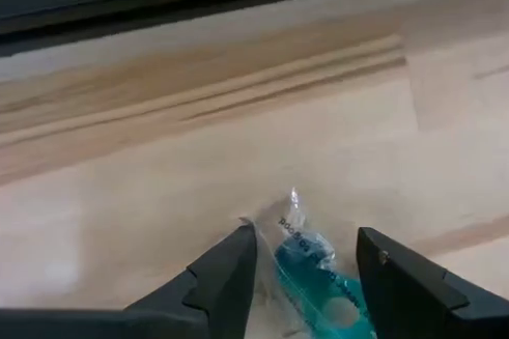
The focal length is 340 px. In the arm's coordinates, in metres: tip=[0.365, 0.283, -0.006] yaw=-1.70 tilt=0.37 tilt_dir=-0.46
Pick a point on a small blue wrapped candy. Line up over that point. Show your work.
Small blue wrapped candy: at (318, 292)
Spot straight below the gripper: (310, 244)
Error right in the image ≈ 0.001 m
Error up in the image ≈ -0.013 m
Image right, in the arm's axes = (cos(yaw), sin(yaw)) = (cos(-1.70), sin(-1.70)) = (-0.129, -0.992)
Image up, in the arm's axes = (-sin(yaw), cos(yaw)) = (0.992, -0.129)
Move = error right × image right + error up × image up = 0.001 × (-0.129, -0.992) + (-0.013) × (0.992, -0.129) = (-0.013, 0.001) m
Target = tip + move = (0.365, 0.283) + (-0.013, 0.001) = (0.352, 0.284) m
Length of the move = √((-0.013)² + 0.001²) = 0.013 m
Lined up before the move (within 0.02 m)? 0.013 < 0.02, so yes
